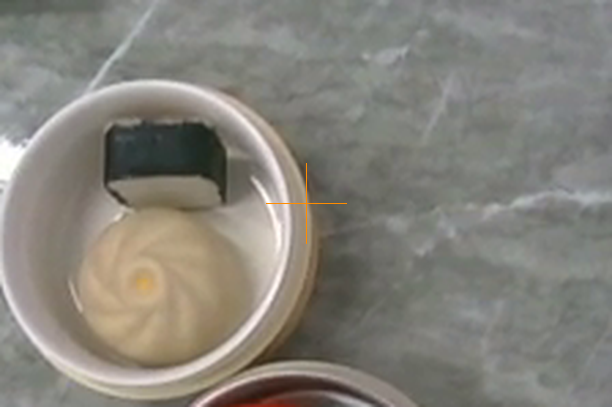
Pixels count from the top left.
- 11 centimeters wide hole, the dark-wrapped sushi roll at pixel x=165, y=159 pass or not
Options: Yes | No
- Yes
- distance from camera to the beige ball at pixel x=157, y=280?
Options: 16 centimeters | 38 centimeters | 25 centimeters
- 38 centimeters
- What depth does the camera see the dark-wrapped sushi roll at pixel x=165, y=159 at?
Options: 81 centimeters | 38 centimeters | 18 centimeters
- 38 centimeters
